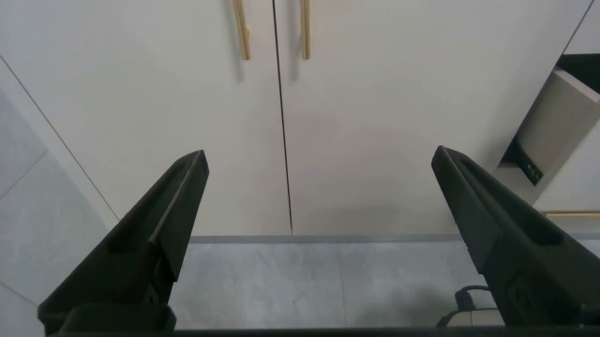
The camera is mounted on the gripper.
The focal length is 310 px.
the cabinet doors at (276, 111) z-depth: 0.48 m
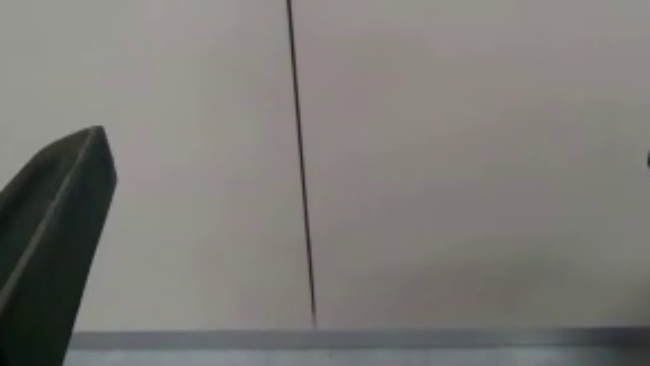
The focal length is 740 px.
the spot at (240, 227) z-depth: 0.61 m
